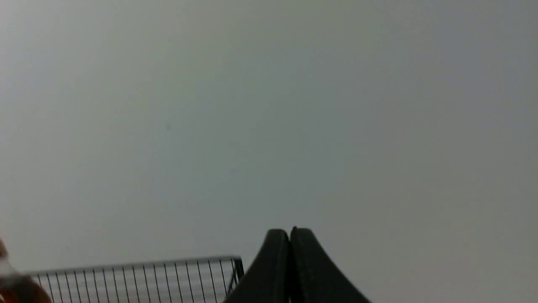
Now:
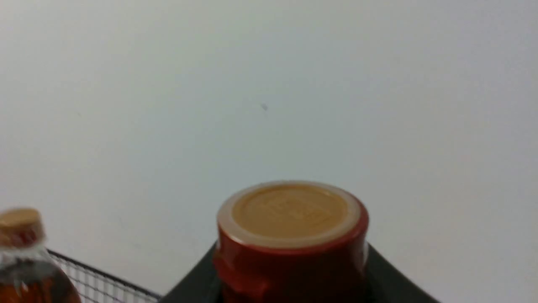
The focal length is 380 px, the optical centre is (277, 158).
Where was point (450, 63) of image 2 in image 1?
[274, 70]
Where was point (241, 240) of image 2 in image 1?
moved
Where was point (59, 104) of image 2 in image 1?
out of view
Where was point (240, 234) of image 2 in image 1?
moved
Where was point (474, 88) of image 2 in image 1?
[293, 81]
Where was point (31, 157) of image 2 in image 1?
out of view
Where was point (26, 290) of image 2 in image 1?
out of view
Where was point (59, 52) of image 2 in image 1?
out of view
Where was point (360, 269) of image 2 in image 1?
on the gripper
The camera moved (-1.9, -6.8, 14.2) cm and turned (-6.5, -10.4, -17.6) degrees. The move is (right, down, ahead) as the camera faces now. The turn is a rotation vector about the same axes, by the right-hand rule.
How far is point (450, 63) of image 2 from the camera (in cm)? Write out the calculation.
Match in image 1: (274, 70)
Lens distortion: small
With the camera's turn undone = (274, 70) rotated by (6.5, 10.4, 17.6) degrees = (379, 36)
Disparity in x = 379 - 450 = -71 px
Pixels from centre = 379 - 277 = 102 px
Depth = (focal length * move right - pixels from centre * move ahead) / disparity = (380 * (-1.9) - 102 * 14.2) / (-71) = (-722 - 1448.4) / (-71) = -2170.4 / (-71) = 30.6 cm
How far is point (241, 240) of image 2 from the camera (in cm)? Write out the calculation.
Match in image 1: it moved, so can't triangulate
Depth ≈ 8.5 cm
